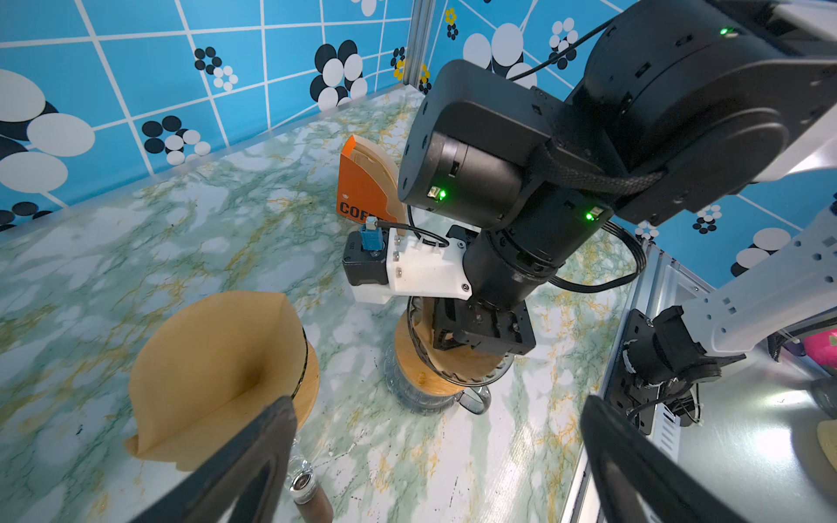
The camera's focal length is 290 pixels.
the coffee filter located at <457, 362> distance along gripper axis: 115 mm.
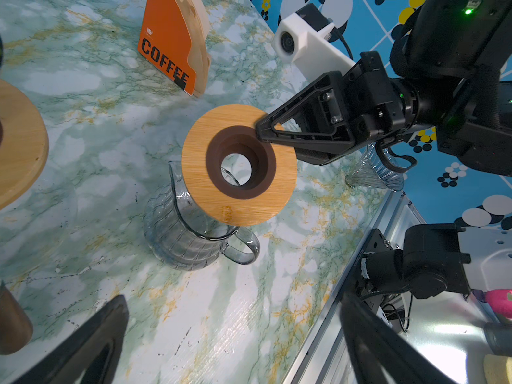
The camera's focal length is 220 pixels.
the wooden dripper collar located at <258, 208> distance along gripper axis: 93 mm.
